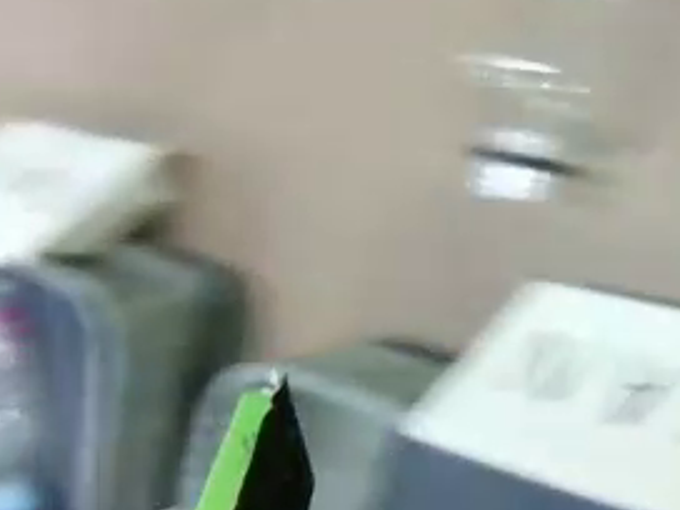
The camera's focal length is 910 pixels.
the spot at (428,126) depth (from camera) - 43 cm
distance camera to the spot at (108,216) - 46 cm
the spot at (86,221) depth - 45 cm
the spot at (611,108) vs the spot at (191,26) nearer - The spot at (611,108)
